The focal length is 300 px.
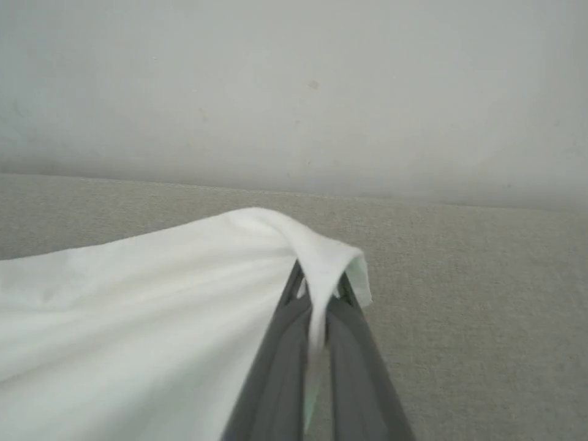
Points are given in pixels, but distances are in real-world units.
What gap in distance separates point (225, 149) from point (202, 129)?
3.6 centimetres

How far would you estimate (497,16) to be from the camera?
8.58 inches

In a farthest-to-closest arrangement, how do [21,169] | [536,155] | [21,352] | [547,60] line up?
[21,169] > [536,155] > [547,60] > [21,352]

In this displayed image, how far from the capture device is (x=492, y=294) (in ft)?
0.762

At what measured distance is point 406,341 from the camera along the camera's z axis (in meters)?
0.209

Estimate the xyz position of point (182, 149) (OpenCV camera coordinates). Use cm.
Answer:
(-14.0, -8.9, 39.4)

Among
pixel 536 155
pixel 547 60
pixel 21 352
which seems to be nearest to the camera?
pixel 21 352

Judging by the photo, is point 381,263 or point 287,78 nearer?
point 381,263

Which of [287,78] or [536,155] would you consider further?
[536,155]

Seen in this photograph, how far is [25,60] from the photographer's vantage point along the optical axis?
31.0cm

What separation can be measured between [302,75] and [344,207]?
13.2 cm

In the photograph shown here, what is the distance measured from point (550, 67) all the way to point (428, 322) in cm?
24.9

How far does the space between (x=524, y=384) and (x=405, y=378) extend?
84mm

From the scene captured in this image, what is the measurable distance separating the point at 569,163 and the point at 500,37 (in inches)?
8.12

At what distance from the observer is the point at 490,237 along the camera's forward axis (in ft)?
0.884

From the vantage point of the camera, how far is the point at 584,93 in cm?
25.6

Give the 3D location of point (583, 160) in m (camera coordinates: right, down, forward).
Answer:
(0.343, -0.072, 0.322)

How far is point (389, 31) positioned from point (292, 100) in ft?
0.365

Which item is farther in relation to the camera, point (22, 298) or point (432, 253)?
point (432, 253)

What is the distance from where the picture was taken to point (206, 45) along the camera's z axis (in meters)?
0.274

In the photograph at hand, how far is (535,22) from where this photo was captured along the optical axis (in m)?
0.216

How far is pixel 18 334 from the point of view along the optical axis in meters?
0.198

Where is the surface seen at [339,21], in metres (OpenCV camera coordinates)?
(0.036, -0.163, 0.241)
